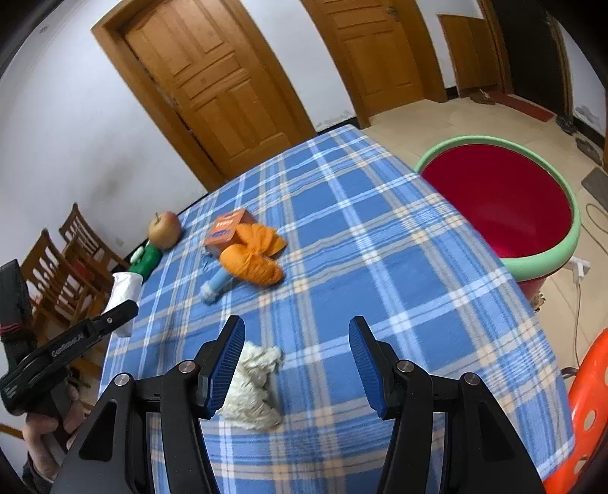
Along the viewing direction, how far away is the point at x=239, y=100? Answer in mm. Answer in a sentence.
Along the camera's viewing axis, the point at x=239, y=100 is 1515 millimetres out.
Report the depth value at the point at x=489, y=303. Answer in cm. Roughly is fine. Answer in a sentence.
In camera coordinates, the point at x=489, y=303 has a depth of 12 centimetres.
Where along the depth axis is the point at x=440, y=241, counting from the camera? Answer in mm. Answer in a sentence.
Seen from the camera, the point at x=440, y=241 lies at a depth of 172 millimetres.
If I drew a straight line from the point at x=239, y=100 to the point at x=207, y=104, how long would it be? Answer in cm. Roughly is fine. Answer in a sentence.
In the real scene, the point at x=239, y=100 and the point at x=207, y=104 are separated by 27 centimetres, point to point.
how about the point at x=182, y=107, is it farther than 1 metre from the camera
Yes.
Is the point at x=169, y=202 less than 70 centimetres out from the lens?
No.
